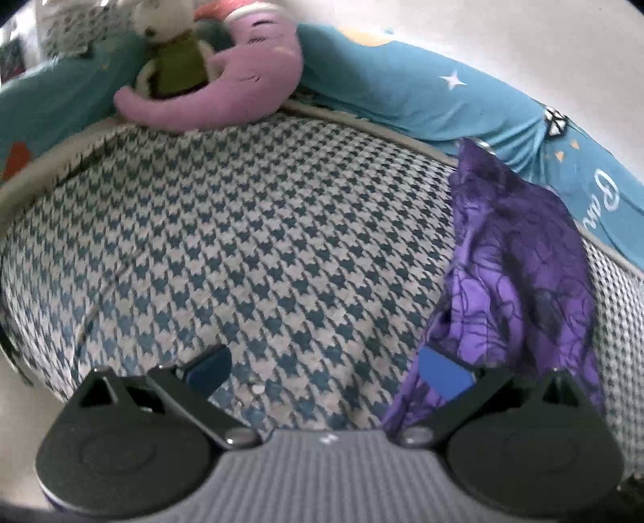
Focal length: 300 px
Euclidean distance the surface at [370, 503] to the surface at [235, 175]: 14 inches
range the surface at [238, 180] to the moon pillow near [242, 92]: 6 inches
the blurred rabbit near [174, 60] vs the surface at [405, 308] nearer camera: the surface at [405, 308]
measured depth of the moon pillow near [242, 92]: 13 inches
